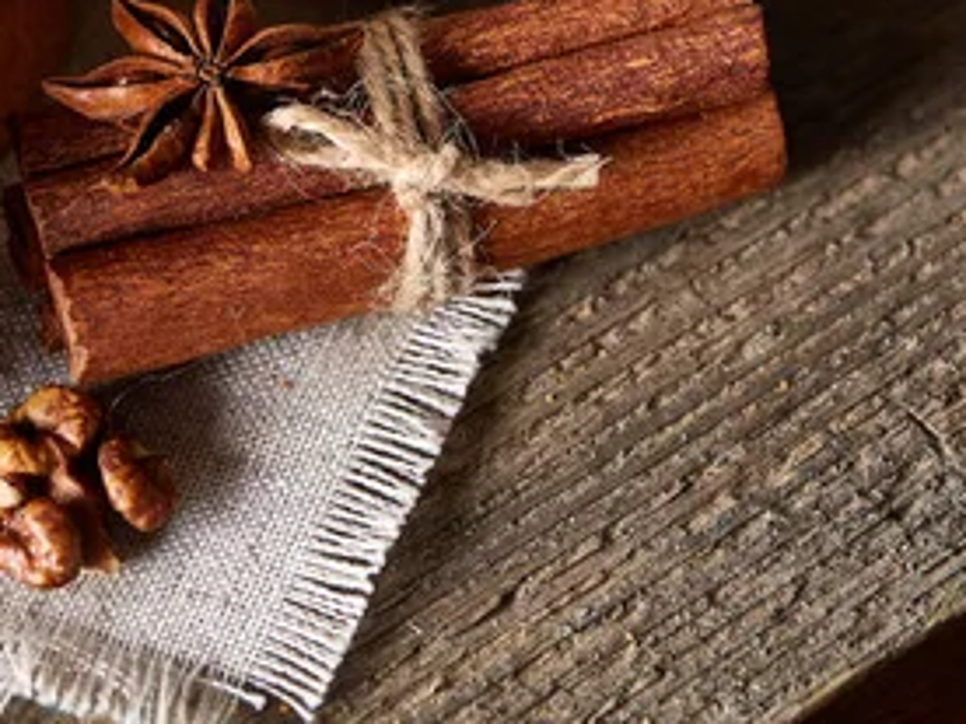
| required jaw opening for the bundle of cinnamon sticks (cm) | 2.9 |
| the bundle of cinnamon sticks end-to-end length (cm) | 8.3 |
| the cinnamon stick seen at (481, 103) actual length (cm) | 8.2 |
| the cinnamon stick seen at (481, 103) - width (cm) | 1.4 |
